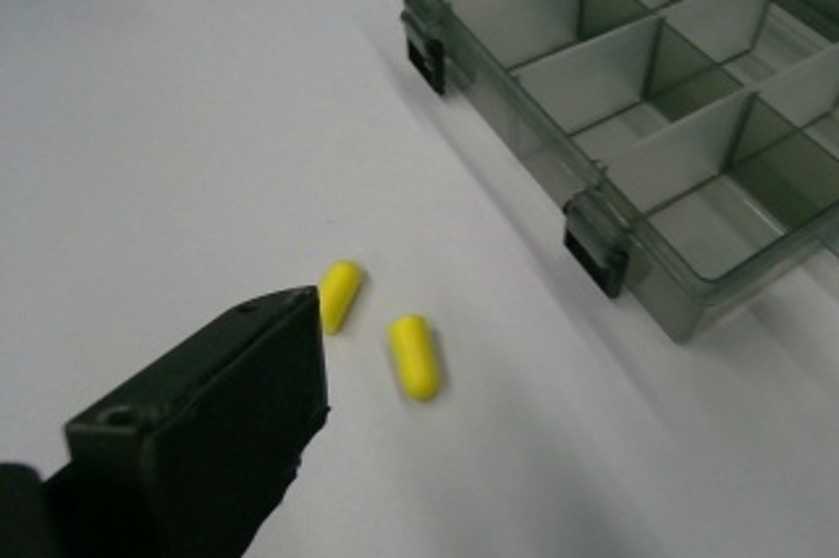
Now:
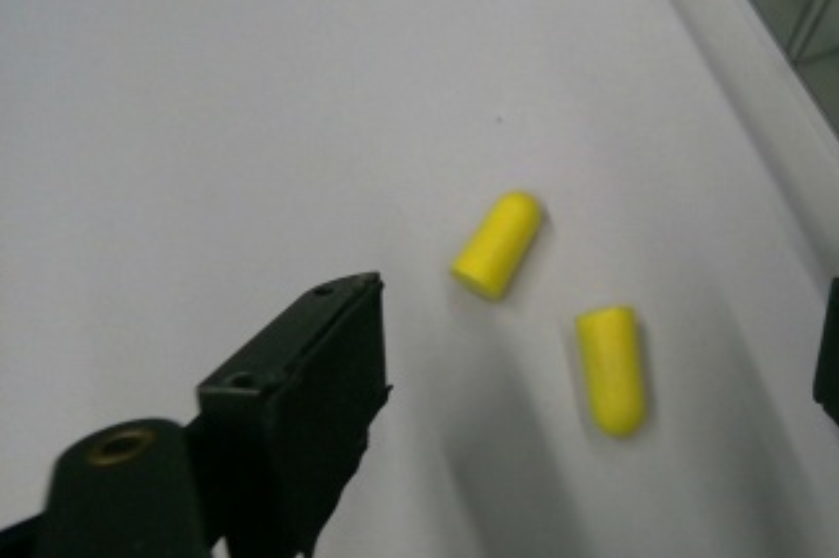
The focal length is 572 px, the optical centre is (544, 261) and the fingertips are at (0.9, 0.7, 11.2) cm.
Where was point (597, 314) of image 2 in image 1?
[397, 322]
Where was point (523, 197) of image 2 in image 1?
[344, 261]
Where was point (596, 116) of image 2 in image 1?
[396, 208]
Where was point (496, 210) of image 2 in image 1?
[327, 273]
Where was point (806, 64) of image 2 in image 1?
[525, 159]
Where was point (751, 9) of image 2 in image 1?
[491, 130]
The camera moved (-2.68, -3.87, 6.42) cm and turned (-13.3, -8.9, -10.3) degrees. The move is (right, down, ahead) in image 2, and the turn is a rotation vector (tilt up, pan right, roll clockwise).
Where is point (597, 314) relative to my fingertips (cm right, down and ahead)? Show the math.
Same point in image 1: (397, 322)
Lens distortion: small
Without the rotation = (397, 322) rotated by (13.3, 8.9, 10.3) degrees = (492, 170)
Disparity in y = 170 - 314 = -144 px
Pixels from centre = 170 - 261 = -91 px
Depth = (focal length × move down - pixels from centre × move ahead) / disparity = (572 × (-3.87) - (-91) × 6.42) / (-144) = (-2213.64 - (-584.22)) / (-144) = -1629.42 / (-144) = 11.3 cm
Right of the camera = (x - centre x) × depth / focal length = (597 - 544) × 11.3 / 572 = 1.0 cm
Down from the camera = (y - centre y) × depth / focal length = (314 - 261) × 11.3 / 572 = 1.0 cm
From the fingertips = (right, down, depth) - fingertips = (1.0, 1.0, 11.3) - (0.9, 0.7, 11.2) = (0.1, 0.3, 0.1) cm
Would closing now pinch that exact spot? yes
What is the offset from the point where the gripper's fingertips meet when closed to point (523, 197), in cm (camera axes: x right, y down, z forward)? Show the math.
Same point in image 1: (344, 261)
Lens distortion: small
Without the rotation = (344, 261) rotated by (13.3, 8.9, 10.3) degrees = (449, 101)
Disparity in y = 101 - 197 = -96 px
Pixels from centre = 101 - 261 = -160 px
Depth = (focal length × move down - pixels from centre × move ahead) / disparity = (572 × (-3.87) - (-160) × 6.42) / (-96) = (-2213.64 - (-1027.2)) / (-96) = -1186.44 / (-96) = 12.4 cm
Right of the camera = (x - centre x) × depth / focal length = (523 - 544) × 12.4 / 572 = -0.5 cm
Down from the camera = (y - centre y) × depth / focal length = (197 - 261) × 12.4 / 572 = -1.4 cm
From the fingertips = (right, down, depth) - fingertips = (-0.5, -1.4, 12.4) - (0.9, 0.7, 11.2) = (-1.4, -2.1, 1.2) cm
Would closing now pinch that exact spot? no
